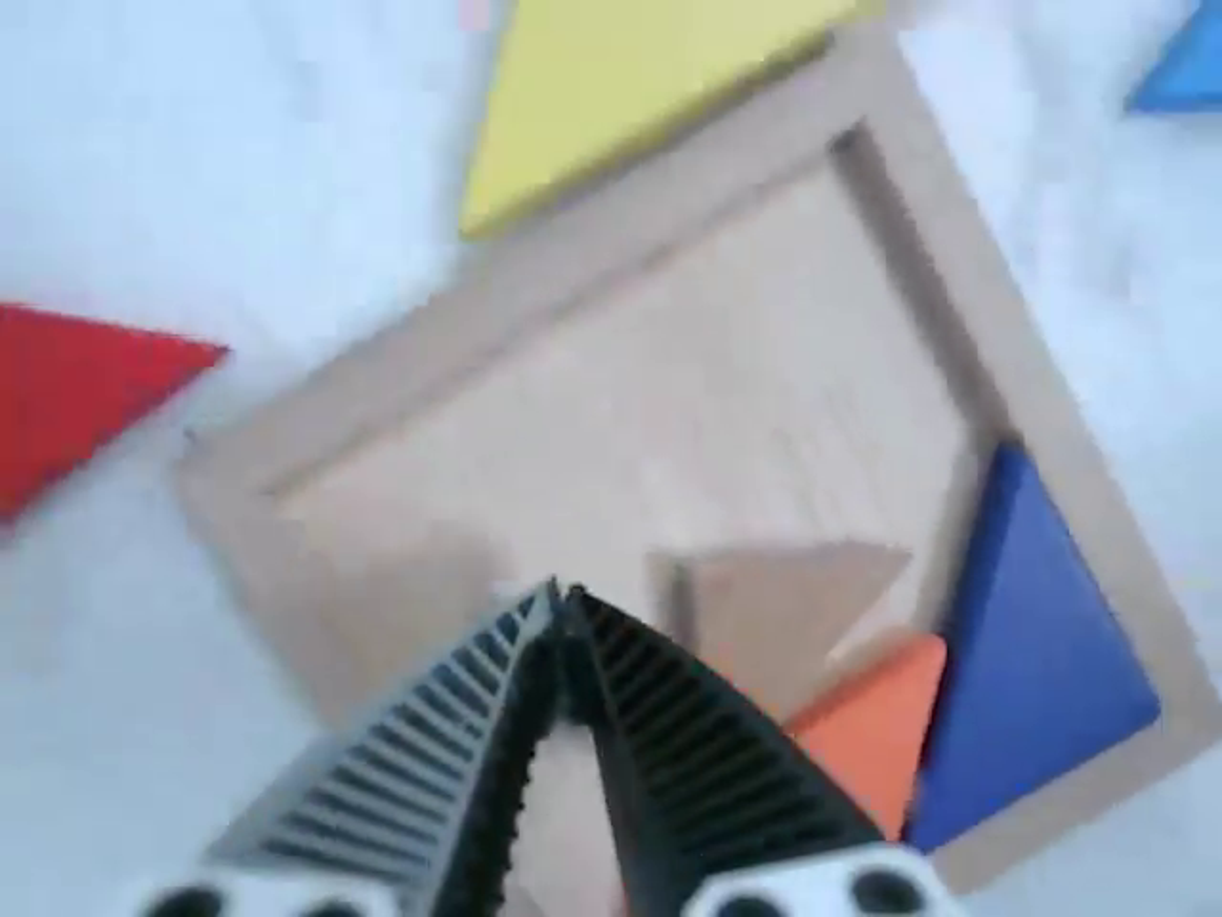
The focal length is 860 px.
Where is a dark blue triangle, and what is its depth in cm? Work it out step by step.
Pixel: (1032, 650)
Edge pixels: (947, 644), (1153, 686)
Size in pixels = √((1153 − 947)² + (686 − 644)²) = 210 px
Physical size ≈ 3.1 cm
Depth = focal length × physical size ÷ size in pixels = 860 × 3.1 ÷ 210 = 12.7 cm
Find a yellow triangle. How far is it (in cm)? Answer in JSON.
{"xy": [611, 77], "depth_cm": 12.3}
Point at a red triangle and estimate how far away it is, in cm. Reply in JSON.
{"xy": [77, 390], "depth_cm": 12.3}
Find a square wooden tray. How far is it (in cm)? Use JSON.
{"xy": [575, 289], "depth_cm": 12.6}
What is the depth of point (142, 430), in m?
0.132
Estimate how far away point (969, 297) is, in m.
0.130
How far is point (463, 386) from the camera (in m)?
0.130
